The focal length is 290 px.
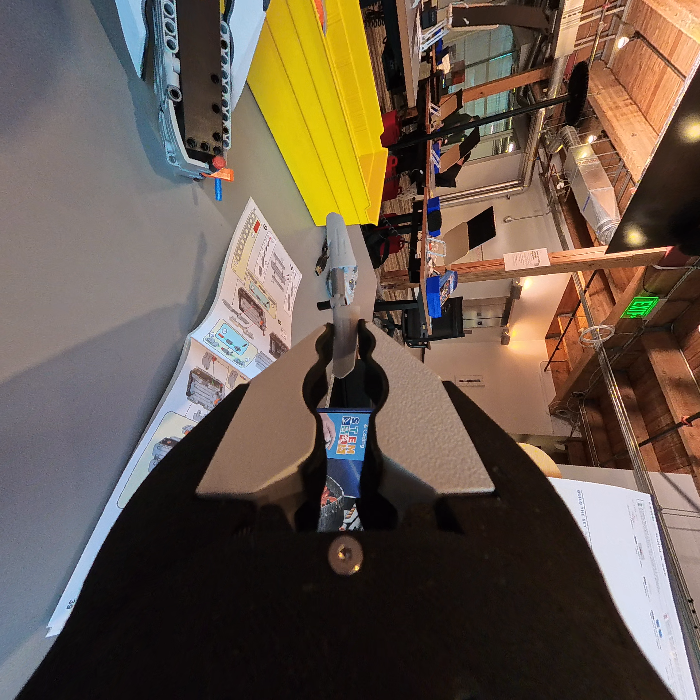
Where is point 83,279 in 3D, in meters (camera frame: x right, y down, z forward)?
(-0.160, -0.042, 0.176)

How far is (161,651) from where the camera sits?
0.040m

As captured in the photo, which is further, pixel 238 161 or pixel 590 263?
pixel 590 263

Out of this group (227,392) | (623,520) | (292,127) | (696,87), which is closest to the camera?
(227,392)

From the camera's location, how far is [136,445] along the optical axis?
7.90 inches

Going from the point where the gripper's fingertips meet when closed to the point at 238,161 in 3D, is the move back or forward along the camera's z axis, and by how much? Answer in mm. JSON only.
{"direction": "forward", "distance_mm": 158}

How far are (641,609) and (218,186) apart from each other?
0.653 metres

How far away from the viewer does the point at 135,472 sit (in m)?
0.197

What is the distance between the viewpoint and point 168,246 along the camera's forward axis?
229 mm

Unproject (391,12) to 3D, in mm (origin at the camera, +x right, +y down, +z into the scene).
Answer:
(157, -1280, 1115)

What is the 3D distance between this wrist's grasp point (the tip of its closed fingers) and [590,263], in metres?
3.984

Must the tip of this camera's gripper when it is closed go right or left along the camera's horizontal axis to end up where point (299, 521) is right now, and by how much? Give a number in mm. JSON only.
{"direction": "left", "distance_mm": 53}

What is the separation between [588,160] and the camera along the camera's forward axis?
419.5 centimetres

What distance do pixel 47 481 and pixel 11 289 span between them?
10.1cm

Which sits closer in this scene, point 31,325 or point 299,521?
point 31,325

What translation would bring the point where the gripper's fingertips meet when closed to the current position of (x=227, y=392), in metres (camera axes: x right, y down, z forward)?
(-0.111, 0.052, 0.117)

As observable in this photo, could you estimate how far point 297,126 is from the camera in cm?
35.2

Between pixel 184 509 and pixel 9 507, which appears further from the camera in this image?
pixel 9 507

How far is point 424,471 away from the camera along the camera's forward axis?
68mm

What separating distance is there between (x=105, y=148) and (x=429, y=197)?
3164 millimetres

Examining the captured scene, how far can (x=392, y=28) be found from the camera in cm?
115.9

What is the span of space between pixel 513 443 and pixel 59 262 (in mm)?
236

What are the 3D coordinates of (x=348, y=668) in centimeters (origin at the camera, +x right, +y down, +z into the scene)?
(0.0, 4.2, 3.9)

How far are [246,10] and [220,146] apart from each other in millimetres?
86

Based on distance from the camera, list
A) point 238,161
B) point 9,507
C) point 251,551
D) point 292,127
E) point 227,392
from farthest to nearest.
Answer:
point 292,127 > point 238,161 > point 227,392 > point 9,507 > point 251,551

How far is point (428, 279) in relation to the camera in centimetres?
242.2

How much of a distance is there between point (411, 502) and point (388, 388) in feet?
0.112
